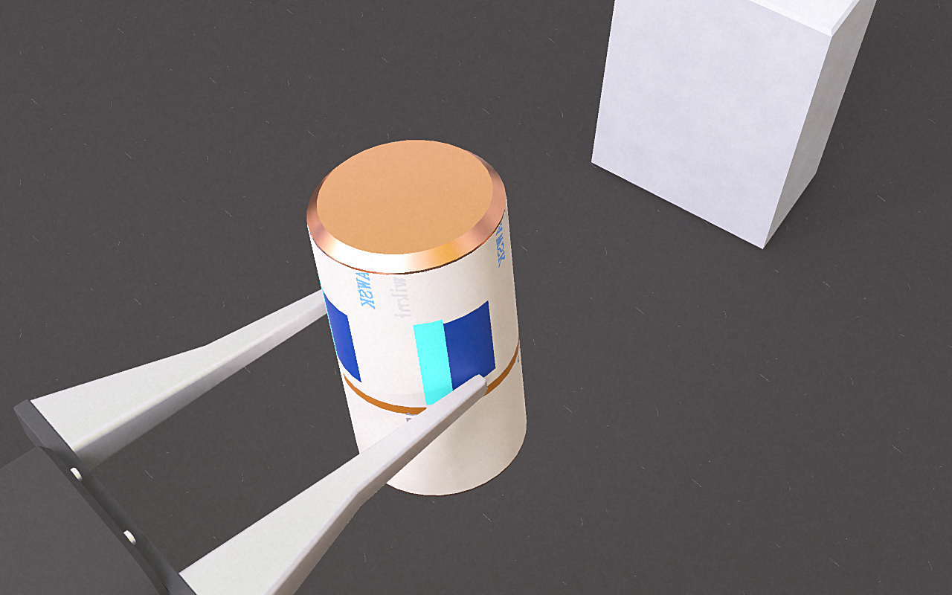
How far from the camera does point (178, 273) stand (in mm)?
1563

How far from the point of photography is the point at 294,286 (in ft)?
5.11

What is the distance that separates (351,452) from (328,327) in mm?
164

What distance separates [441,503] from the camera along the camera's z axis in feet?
4.59

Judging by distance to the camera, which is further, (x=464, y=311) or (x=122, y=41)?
(x=122, y=41)

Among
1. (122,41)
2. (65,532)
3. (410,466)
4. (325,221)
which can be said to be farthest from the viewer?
(122,41)

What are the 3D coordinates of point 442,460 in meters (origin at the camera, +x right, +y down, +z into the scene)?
(-0.012, 0.059, 0.486)

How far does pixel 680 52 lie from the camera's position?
57.50 inches

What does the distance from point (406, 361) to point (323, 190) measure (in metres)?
0.06

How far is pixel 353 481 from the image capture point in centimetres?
43.1

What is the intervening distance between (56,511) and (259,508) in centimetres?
99.1

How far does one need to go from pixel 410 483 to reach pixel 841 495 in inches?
40.01

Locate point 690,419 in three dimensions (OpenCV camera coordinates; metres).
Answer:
(0.233, 0.132, 1.468)

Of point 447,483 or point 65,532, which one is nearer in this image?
point 65,532

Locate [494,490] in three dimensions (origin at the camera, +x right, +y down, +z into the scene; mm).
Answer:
(20, 201, 1410)

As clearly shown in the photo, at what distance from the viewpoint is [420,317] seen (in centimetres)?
43.6

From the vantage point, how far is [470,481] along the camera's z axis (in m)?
0.50

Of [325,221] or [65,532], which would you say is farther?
[325,221]

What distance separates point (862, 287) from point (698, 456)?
313 mm

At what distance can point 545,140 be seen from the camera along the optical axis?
5.579ft

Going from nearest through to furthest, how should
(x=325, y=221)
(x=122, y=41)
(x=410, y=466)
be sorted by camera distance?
(x=325, y=221) → (x=410, y=466) → (x=122, y=41)

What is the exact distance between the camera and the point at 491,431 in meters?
0.49

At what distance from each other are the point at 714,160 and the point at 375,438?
112.2 centimetres
